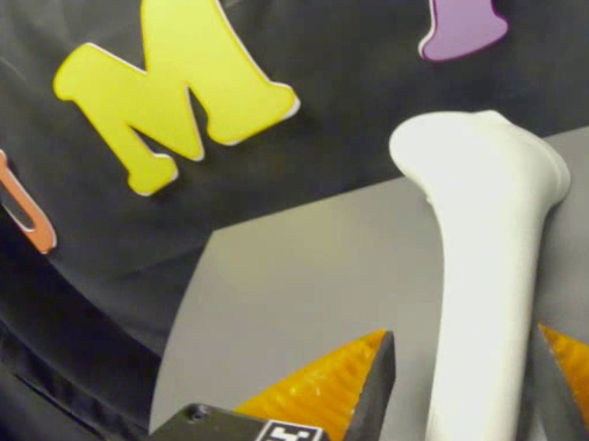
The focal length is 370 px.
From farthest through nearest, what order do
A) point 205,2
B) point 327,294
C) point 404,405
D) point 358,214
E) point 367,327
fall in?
point 205,2 → point 358,214 → point 327,294 → point 367,327 → point 404,405

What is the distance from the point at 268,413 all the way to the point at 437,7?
22.02 inches

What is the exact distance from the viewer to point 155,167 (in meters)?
0.618

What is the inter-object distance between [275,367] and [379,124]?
462 mm

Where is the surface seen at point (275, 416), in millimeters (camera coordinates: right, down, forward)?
(-13, 63, 95)

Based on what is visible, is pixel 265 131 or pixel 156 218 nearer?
pixel 265 131

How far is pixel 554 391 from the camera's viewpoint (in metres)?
0.083

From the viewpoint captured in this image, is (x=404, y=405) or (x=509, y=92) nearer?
(x=404, y=405)

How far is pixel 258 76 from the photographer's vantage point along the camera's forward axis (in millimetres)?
514

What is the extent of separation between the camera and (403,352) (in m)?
0.181

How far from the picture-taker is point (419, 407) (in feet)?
0.503

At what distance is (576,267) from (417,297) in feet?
0.299

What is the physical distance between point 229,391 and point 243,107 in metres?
0.445

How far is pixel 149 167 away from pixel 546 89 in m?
0.690

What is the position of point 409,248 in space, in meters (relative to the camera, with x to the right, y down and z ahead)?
(0.073, 0.021, 0.233)

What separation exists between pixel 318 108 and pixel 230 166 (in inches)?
7.20

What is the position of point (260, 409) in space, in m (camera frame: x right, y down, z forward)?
(-0.017, 0.063, 0.099)

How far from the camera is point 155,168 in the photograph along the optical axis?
620mm

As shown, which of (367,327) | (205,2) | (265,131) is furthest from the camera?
(265,131)

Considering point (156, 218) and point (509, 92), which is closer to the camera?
point (509, 92)

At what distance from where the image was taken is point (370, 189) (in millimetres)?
309

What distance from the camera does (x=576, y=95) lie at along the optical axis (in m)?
0.448

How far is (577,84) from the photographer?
17.01 inches
